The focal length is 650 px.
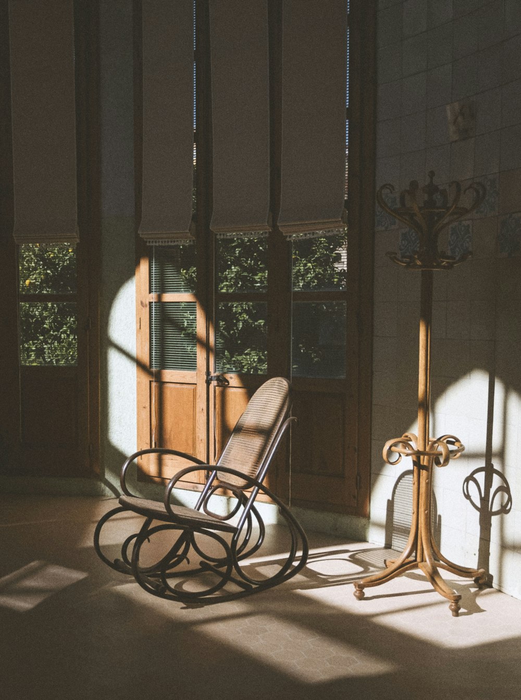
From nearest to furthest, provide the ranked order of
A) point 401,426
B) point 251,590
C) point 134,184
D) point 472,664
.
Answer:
point 472,664
point 251,590
point 401,426
point 134,184

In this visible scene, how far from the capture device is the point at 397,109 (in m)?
4.03

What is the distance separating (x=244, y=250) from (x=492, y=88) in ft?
6.21

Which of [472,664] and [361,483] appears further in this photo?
[361,483]

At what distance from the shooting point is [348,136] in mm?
4211

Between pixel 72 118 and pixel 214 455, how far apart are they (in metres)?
2.83

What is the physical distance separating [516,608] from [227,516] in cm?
158

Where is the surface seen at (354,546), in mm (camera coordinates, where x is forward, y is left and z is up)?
(4207, -601, -1261)

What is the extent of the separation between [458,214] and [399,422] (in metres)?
1.38

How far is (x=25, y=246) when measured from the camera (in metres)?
5.27

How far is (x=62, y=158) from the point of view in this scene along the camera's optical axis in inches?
201

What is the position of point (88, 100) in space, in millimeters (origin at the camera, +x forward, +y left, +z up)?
(5113, 1345, 1948)

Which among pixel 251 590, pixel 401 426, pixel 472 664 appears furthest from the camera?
pixel 401 426

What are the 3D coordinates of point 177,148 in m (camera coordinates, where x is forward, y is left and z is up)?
(4.81, 0.61, 1.48)

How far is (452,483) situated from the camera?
380cm

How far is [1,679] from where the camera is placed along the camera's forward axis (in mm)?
2566

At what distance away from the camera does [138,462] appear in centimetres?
514

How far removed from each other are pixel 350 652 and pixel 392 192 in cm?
256

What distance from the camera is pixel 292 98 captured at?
4.35 metres

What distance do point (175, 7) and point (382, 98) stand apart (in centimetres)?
181

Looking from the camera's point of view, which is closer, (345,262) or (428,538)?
(428,538)

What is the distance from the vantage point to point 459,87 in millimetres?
3727

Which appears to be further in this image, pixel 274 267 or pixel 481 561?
pixel 274 267
